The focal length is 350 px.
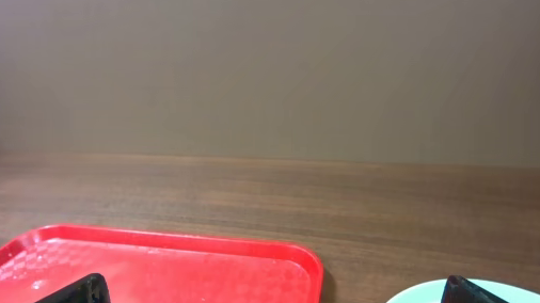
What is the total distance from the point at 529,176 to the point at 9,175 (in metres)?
0.946

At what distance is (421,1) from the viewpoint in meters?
0.497

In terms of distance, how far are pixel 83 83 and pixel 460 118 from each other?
2.332ft

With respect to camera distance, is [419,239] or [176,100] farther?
[176,100]

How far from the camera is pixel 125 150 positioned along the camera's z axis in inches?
29.85

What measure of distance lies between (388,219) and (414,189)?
0.308ft

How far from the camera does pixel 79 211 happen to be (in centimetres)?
54.1

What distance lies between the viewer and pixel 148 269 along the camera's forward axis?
0.393 m

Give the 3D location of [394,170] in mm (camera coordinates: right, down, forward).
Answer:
(209, 32, 576)

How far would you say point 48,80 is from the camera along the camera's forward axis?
0.741 m

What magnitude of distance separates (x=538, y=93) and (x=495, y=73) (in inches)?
2.68

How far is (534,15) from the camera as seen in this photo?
46.5 cm

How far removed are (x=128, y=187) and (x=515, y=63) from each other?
2.102ft

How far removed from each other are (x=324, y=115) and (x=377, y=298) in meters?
0.343

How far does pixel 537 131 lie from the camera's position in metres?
0.518

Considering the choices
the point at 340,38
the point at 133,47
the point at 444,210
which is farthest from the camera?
the point at 133,47

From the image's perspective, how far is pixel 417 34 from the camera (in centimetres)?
51.4

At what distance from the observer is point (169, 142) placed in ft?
2.349

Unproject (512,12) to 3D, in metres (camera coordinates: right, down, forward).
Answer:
(0.333, -0.191, 0.471)

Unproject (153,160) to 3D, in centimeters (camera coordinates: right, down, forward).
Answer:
(-23.8, 1.9, 70.9)

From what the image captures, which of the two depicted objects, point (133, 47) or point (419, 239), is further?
point (133, 47)

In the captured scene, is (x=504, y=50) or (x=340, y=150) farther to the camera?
(x=340, y=150)

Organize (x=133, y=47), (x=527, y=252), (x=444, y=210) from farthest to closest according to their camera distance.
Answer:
(x=133, y=47) > (x=444, y=210) > (x=527, y=252)
